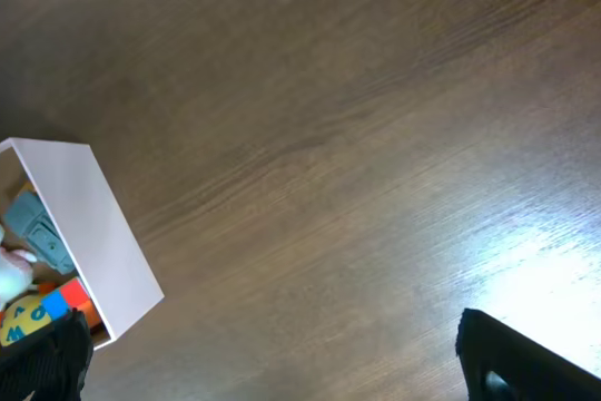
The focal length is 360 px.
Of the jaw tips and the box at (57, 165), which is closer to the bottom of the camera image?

The jaw tips.

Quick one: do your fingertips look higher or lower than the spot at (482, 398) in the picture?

Higher.

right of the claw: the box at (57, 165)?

Nope.

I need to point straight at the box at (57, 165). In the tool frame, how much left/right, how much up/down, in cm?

Left: 18.9cm and down: 3.6cm.

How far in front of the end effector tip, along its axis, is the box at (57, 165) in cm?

~23.5cm.

